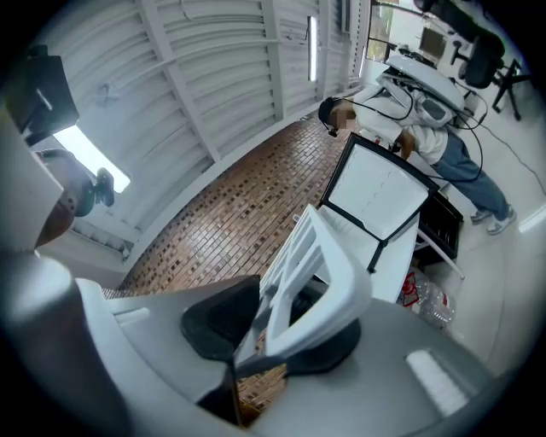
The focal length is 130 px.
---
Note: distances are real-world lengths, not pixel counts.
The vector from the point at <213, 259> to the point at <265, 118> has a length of 7.8 ft.
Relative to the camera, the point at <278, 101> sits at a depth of 6.1 ft.
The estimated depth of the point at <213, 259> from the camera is 3.4 ft.
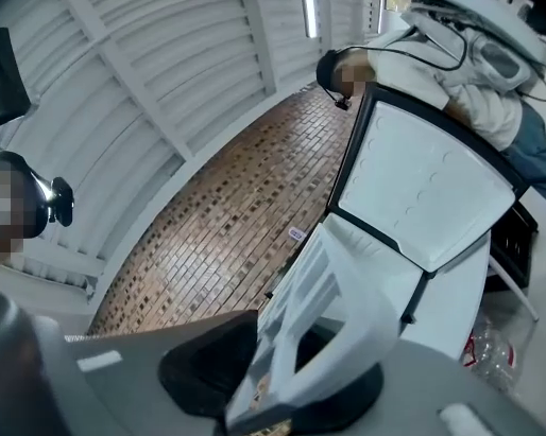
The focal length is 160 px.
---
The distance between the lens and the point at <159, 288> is 3.1 ft.
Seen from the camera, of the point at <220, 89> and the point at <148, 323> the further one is the point at <220, 89>.
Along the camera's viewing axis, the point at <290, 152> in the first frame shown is 5.2 ft out.
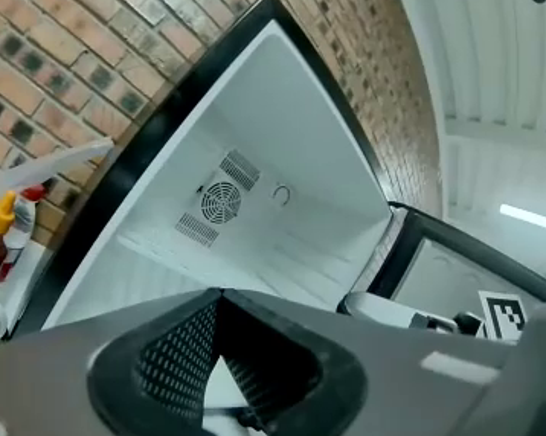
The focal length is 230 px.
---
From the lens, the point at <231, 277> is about 1.6 ft away.
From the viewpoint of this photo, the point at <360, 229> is 1.4 ft away.
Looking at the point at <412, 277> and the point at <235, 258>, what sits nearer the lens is the point at <412, 277>.
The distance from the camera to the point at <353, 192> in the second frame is 1.6 ft.
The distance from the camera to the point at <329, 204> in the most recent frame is 1.6 ft.
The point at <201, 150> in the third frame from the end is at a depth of 5.1 ft.
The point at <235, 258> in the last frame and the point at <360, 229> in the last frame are 0.8 ft apart.
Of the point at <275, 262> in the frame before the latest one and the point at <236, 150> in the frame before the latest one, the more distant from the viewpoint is the point at <236, 150> in the frame before the latest one.
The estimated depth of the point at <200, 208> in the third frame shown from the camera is 1.3 ft.
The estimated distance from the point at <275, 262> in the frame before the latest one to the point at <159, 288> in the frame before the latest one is 2.9 ft.
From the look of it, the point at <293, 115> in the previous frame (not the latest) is 5.1 ft from the camera.
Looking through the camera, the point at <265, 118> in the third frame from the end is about 6.7 ft away.
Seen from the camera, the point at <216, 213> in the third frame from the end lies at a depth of 4.1 ft.
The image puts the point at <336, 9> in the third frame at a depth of 2.0 ft.
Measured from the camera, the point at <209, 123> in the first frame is 4.6 ft away.
